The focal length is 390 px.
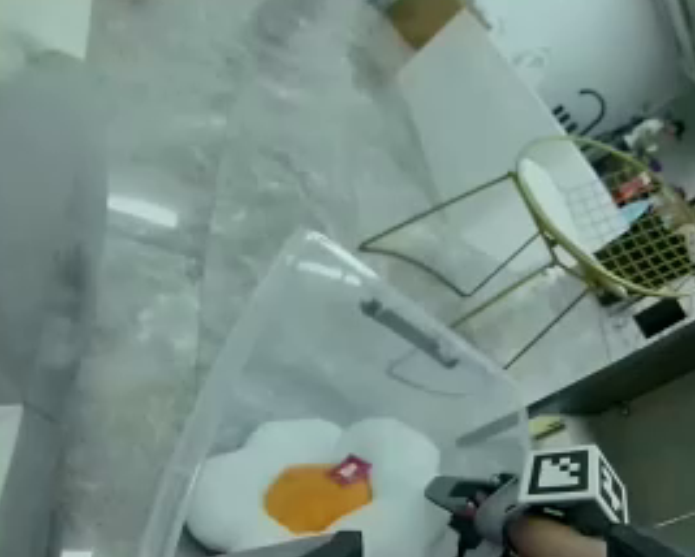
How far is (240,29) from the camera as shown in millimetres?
1362

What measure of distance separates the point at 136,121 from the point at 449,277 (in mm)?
961

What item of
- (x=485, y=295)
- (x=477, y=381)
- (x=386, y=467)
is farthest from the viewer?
(x=485, y=295)

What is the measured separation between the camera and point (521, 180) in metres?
0.771

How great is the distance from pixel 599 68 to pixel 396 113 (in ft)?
13.062

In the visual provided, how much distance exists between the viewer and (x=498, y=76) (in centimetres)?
160.5

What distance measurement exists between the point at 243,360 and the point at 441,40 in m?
2.347

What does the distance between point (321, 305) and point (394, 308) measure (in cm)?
9.7

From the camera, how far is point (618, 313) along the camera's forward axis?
108.50 inches

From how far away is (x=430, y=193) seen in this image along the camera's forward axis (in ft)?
5.295

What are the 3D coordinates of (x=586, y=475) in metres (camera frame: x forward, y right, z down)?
(0.247, 0.183, 0.157)

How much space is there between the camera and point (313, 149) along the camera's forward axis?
1.206 m

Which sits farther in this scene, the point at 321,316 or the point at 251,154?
the point at 251,154

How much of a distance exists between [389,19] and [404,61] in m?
1.003

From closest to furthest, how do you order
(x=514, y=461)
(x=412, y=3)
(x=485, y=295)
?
(x=514, y=461) < (x=485, y=295) < (x=412, y=3)

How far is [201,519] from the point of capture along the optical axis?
1.211ft

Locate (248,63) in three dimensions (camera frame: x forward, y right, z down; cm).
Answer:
(125.4, -33.9, -67.8)

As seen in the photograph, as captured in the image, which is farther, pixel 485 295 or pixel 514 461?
pixel 485 295

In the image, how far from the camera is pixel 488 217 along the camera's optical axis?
1.472 meters

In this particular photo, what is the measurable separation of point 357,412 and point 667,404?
2.770 feet

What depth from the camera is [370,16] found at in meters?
2.929

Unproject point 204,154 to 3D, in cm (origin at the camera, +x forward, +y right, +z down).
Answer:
(89.9, -32.1, -27.2)

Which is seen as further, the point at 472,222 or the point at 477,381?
the point at 472,222
